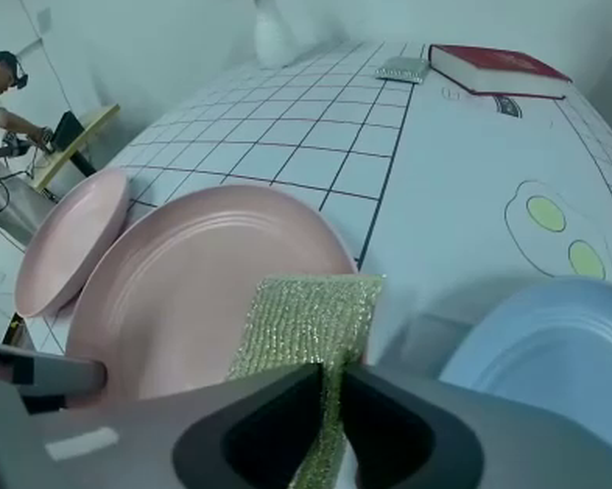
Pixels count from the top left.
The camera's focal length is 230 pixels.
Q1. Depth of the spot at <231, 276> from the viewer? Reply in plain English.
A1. The spot at <231, 276> sits 18.6 cm from the camera.

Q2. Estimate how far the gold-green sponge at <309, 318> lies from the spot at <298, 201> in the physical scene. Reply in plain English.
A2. From the spot at <298, 201> to the gold-green sponge at <309, 318> it is 9.4 cm.

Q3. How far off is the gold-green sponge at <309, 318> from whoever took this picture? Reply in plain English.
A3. The estimated depth of the gold-green sponge at <309, 318> from the camera is 11.7 cm.

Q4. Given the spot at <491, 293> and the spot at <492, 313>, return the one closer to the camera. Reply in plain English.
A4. In the comparison between the spot at <491, 293> and the spot at <492, 313>, the closer to the camera is the spot at <492, 313>.

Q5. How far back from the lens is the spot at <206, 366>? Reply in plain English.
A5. The spot at <206, 366> has a depth from the camera of 15.0 cm.

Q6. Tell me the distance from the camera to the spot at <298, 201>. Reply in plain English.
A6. The camera sees the spot at <298, 201> at a depth of 17.8 cm.

